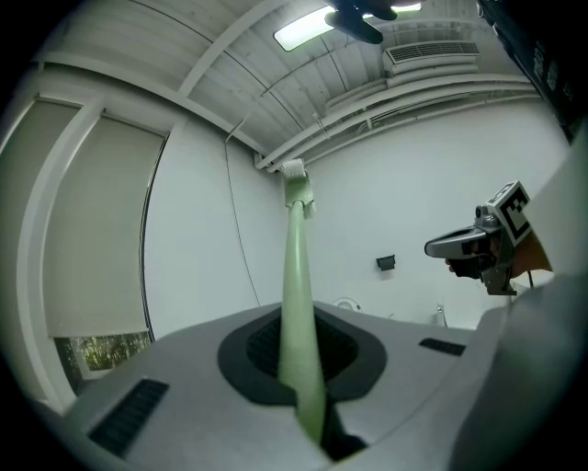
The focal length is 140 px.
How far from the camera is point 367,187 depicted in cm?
138.6

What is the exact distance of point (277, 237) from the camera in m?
1.680

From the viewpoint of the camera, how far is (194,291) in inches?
29.40

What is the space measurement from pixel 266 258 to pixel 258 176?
1.058m

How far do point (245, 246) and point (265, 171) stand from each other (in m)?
1.187

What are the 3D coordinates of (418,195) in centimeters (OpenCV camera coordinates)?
(125.0, -40.5, 109.7)

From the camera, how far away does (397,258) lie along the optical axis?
3.876ft

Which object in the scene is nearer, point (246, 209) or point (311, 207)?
point (311, 207)

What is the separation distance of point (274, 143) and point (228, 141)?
2.004ft

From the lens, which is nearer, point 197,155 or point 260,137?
point 197,155

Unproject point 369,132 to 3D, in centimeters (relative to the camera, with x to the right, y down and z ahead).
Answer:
(88.9, -122.7, 129.9)

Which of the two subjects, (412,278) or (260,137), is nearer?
(412,278)

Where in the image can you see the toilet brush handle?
[297, 293]

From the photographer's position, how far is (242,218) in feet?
4.218

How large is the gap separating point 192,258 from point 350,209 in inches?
60.48

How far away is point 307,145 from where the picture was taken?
146.3 centimetres

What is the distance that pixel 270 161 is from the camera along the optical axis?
5.143ft

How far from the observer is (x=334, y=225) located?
5.096ft
